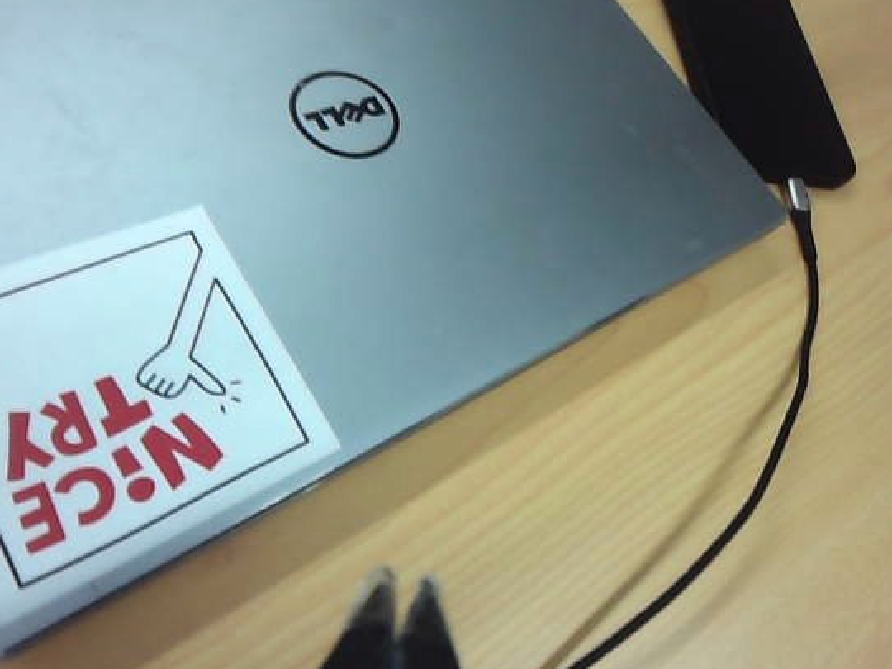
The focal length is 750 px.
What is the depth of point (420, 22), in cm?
31.2
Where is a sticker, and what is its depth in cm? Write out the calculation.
Position in the image: (121, 385)
Opposite edges: (34, 259), (167, 525)
Size in the image = √((167 − 34)² + (525 − 259)²) = 297 px
True size ≈ 8.6 cm
Depth = focal length × true size / size in the image = 750 × 8.6 / 297 = 21.7 cm
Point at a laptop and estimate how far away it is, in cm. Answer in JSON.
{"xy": [289, 175], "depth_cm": 25.6}
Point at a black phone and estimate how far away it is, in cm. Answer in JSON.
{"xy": [752, 75], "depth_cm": 38.4}
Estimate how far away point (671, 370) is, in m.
0.29
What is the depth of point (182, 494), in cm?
19.9
